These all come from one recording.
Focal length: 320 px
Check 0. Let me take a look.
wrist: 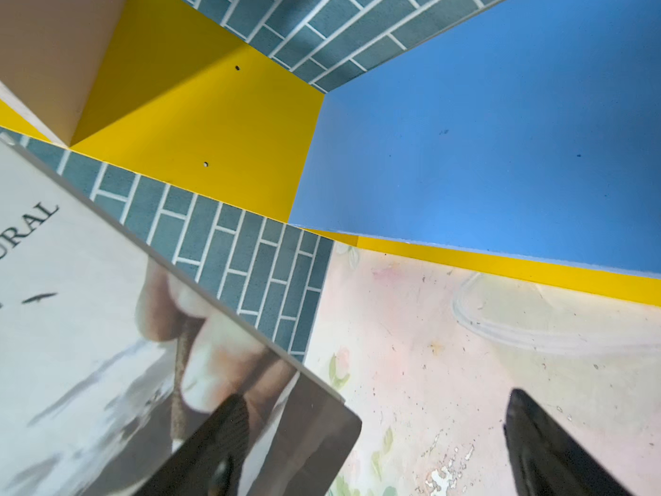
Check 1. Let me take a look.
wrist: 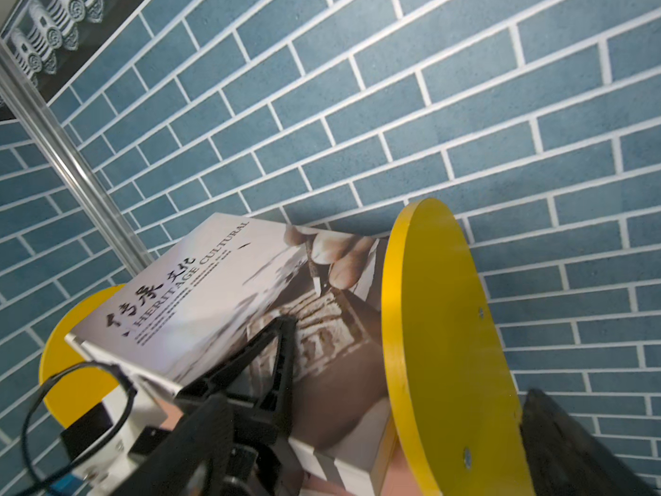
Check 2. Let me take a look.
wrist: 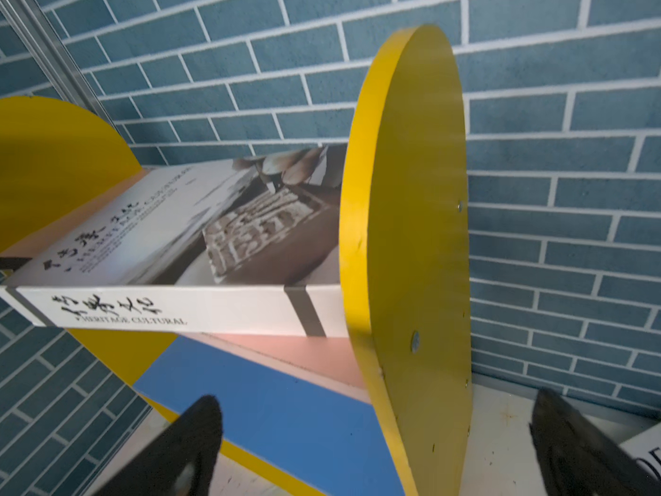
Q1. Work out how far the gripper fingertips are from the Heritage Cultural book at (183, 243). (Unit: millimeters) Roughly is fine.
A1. 188 mm

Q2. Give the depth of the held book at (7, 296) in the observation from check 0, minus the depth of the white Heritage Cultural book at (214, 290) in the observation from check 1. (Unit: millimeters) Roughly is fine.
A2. -136 mm

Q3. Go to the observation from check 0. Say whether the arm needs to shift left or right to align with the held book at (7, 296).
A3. left

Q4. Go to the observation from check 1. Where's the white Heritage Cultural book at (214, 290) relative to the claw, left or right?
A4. left

